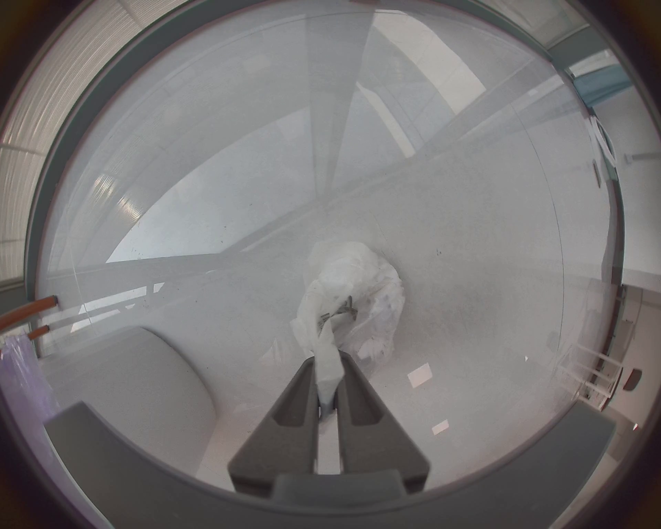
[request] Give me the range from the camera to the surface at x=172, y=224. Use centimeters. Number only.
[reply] 12.4
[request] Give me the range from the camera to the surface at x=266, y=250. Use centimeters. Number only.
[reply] 12.6
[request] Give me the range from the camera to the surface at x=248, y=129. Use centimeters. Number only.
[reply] 12.0
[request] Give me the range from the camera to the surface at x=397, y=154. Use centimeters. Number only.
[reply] 12.1
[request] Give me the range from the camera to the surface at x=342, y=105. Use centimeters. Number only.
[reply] 11.9
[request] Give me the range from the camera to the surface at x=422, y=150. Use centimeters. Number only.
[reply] 12.0
